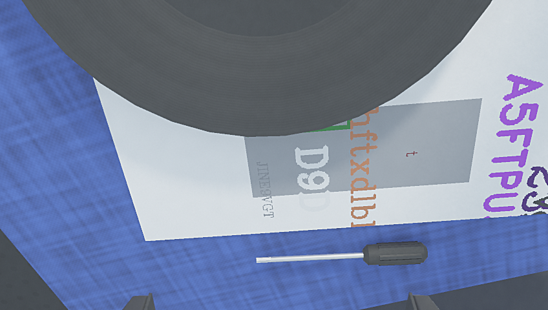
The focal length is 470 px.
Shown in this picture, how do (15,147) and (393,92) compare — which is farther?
(15,147)

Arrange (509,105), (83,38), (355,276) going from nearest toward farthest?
(83,38) → (509,105) → (355,276)

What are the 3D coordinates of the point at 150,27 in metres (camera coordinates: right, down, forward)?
(-0.061, -0.063, 0.232)

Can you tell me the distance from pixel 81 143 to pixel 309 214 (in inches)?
5.83

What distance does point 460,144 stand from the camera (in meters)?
0.278

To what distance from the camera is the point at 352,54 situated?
0.237 meters

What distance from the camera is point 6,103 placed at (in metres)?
0.267

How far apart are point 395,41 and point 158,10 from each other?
0.117 meters

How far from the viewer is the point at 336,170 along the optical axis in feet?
0.947

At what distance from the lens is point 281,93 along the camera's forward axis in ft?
0.806

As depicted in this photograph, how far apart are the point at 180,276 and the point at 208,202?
0.243 ft

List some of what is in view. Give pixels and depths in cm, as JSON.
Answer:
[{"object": "screwdriver", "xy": [369, 254], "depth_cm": 31.1}]

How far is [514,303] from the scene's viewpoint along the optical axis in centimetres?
56.1

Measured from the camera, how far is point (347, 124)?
27.1 centimetres

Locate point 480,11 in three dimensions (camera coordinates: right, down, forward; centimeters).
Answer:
(9.5, -6.6, 21.5)

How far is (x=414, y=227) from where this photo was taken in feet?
1.032

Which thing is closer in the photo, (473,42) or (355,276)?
(473,42)

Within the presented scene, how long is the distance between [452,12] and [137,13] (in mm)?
150
